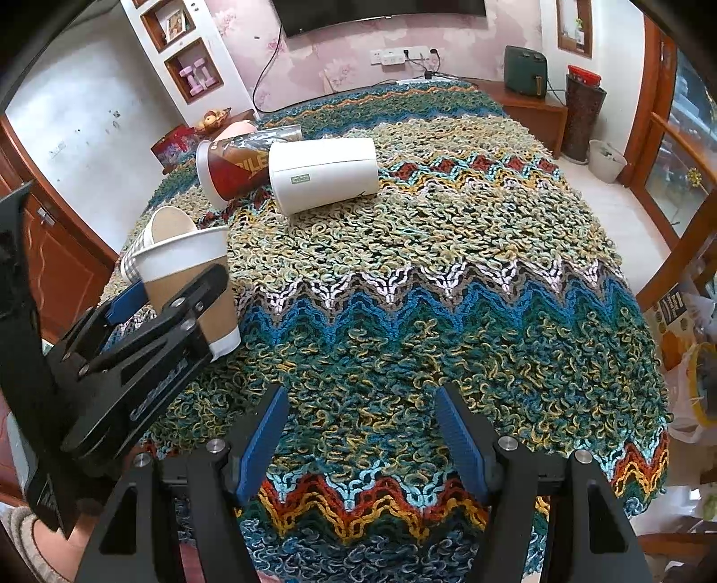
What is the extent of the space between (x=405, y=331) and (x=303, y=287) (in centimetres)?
8.4

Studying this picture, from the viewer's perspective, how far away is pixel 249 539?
4.78 inches

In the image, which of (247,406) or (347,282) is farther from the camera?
(347,282)

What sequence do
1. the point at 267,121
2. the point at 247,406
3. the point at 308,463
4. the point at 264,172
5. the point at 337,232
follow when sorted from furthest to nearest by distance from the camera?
the point at 267,121
the point at 264,172
the point at 337,232
the point at 247,406
the point at 308,463

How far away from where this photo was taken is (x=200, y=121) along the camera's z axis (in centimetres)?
106.0

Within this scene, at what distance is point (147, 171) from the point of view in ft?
5.677

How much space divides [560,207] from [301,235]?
232 millimetres

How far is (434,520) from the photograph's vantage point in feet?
0.373

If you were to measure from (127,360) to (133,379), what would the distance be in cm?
1.4

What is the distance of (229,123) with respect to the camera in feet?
3.588

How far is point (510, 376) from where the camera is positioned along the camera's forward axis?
0.140 m

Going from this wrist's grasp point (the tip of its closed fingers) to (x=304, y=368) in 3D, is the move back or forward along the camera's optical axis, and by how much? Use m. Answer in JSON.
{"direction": "forward", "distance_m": 0.041}

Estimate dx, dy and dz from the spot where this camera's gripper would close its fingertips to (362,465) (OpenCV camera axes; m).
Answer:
(-0.001, 0.046, 0.008)

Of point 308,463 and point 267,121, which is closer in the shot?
point 308,463

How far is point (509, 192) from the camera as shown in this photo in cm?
20.0

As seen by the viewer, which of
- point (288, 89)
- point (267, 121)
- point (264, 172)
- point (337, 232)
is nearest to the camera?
point (337, 232)

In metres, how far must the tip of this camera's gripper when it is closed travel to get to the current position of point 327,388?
0.041

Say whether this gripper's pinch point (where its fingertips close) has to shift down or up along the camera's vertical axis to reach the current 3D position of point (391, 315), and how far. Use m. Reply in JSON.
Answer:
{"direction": "up", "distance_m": 0.037}

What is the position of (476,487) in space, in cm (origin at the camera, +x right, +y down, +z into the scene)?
(3.4, 5.0, 6.5)

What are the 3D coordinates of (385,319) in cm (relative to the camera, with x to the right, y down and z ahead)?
(1.4, 0.2, 17.5)

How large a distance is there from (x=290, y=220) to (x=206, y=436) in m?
0.196

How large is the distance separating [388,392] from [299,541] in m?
0.108

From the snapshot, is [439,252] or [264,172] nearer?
[439,252]

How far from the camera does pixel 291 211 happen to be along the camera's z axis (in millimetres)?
220

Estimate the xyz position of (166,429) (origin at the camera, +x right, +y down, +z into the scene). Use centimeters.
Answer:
(-16.2, 9.3, 17.1)

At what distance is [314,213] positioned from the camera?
0.773 ft

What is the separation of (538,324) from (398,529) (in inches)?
5.73
